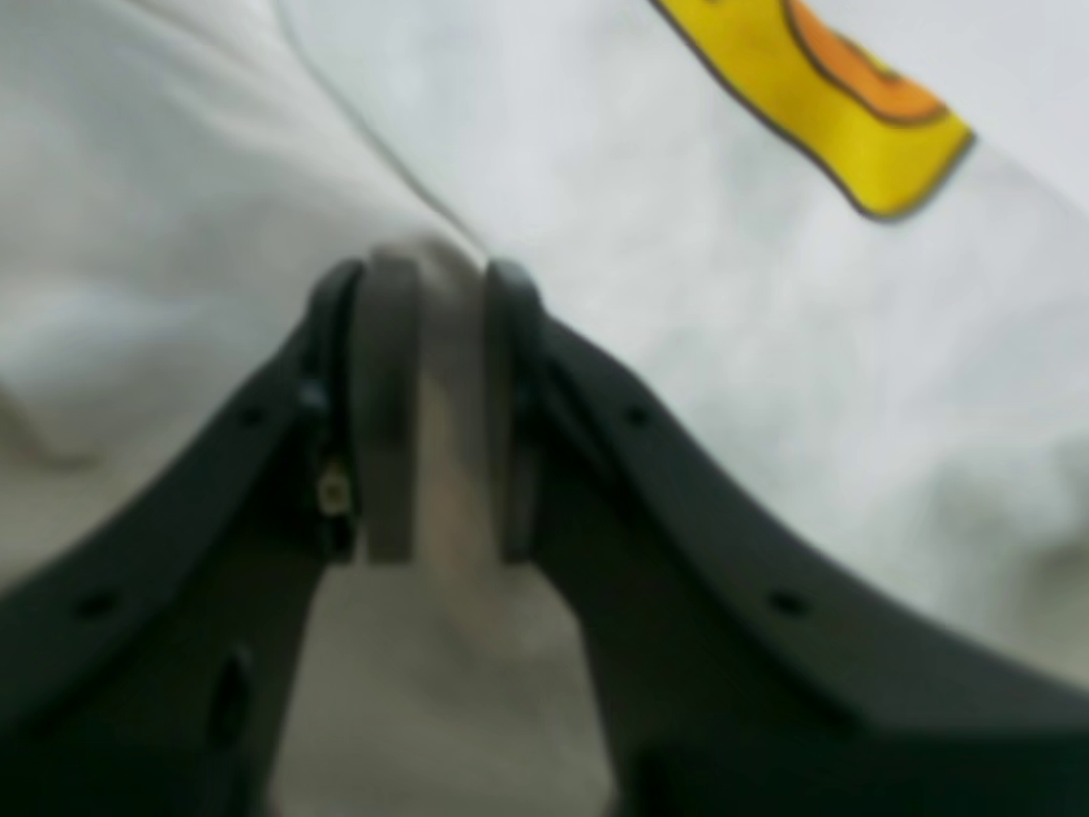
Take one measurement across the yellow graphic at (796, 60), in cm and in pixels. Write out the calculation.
True size ≈ 2.4 cm
Edges: (752, 110), (827, 27)
Size in the image = √((827 - 752)² + (110 - 27)²) = 112 px
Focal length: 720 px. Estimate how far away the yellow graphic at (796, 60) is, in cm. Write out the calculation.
Depth = focal length × true size / size in the image = 720 × 2.4 / 112 = 15.4 cm
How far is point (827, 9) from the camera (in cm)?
15.1
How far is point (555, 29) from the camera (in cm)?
15.3
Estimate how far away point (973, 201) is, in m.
0.15
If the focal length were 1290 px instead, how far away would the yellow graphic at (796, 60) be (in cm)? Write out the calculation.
Depth = focal length × true size / size in the image = 1290 × 2.4 / 112 = 27.6 cm
